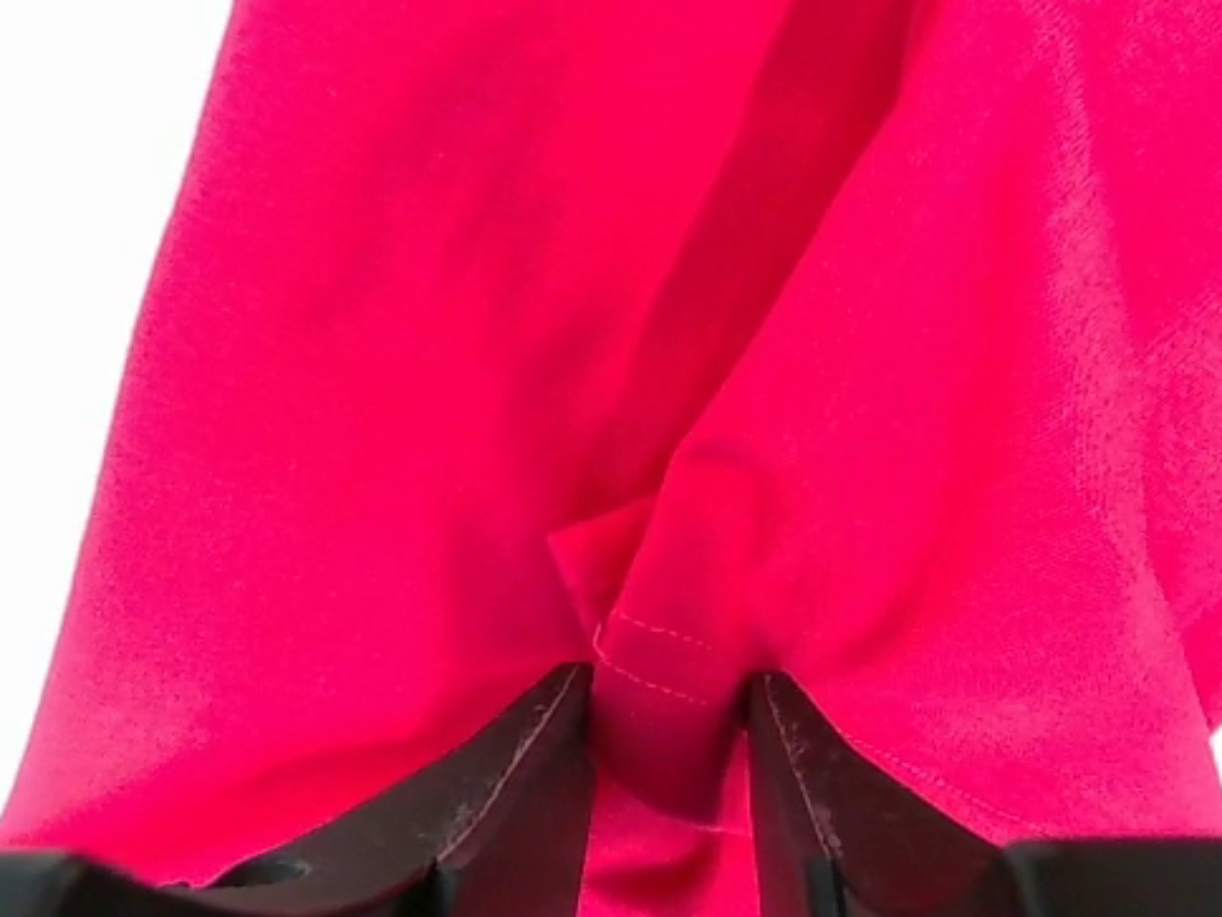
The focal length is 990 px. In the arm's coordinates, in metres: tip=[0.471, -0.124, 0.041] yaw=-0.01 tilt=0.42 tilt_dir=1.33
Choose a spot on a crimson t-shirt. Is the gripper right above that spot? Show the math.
Crimson t-shirt: pixel (493, 334)
Spot straight below the gripper: (671, 689)
Offset right in the picture ≈ -0.023 m
Offset up in the picture ≈ 0.052 m
Picture right, in the arm's axes = (cos(yaw), sin(yaw)) = (cos(-0.01), sin(-0.01)) = (1.000, -0.010)
Picture up, in the arm's axes = (-sin(yaw), cos(yaw)) = (0.010, 1.000)
Move = offset right · picture right + offset up · picture up = -0.023 · (1.000, -0.010) + 0.052 · (0.010, 1.000) = (-0.022, 0.052) m
New position = tip + move = (0.471, -0.124) + (-0.022, 0.052) = (0.449, -0.072) m
Distance to move = √((-0.022)² + 0.052²) = 0.056 m
Lined up (within 0.02 m)? 0.056 ≥ 0.02, so no
